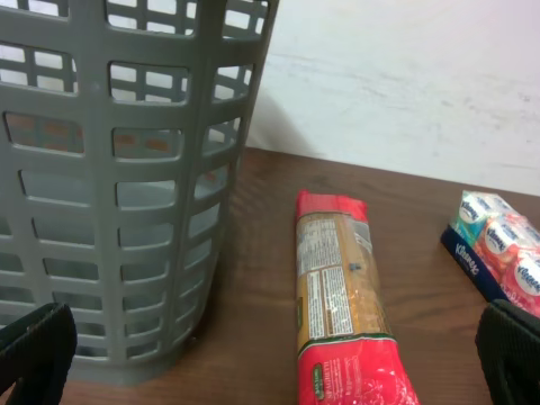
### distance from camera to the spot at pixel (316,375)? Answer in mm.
About 240 mm

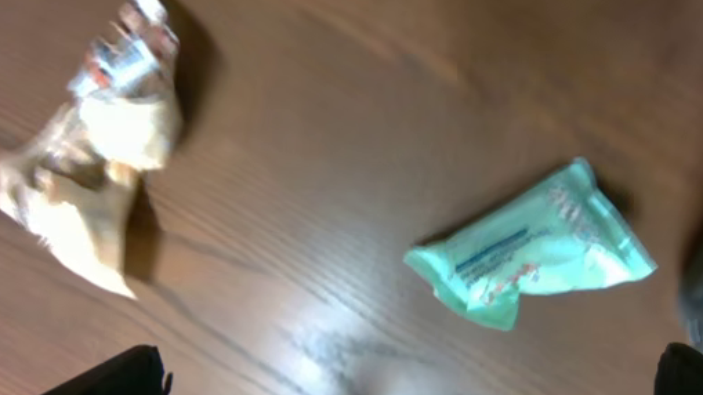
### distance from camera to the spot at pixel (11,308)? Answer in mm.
About 392 mm

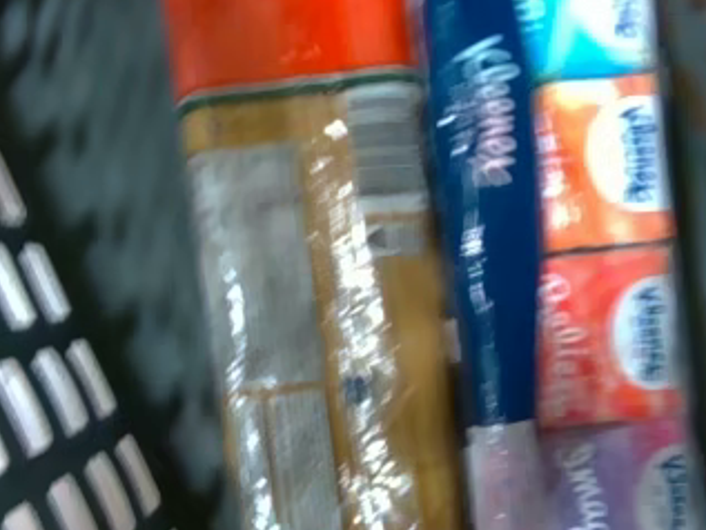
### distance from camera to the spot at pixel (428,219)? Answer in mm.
About 217 mm

